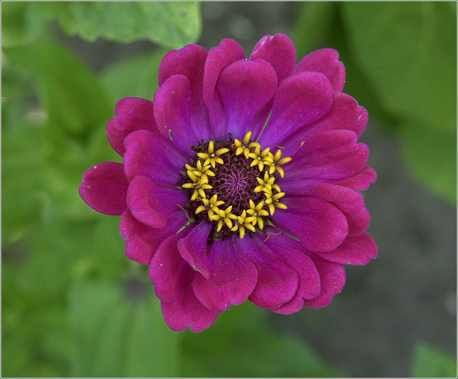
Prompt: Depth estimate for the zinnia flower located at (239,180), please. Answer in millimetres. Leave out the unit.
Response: 156

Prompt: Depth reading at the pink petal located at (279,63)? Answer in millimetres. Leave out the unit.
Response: 146

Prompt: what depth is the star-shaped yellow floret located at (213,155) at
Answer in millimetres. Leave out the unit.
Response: 154

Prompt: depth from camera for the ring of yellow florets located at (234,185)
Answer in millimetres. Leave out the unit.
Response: 155

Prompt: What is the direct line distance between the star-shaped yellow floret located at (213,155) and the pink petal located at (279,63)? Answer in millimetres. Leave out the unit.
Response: 26

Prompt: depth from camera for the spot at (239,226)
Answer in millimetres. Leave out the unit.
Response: 153

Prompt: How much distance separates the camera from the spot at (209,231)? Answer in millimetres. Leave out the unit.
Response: 152

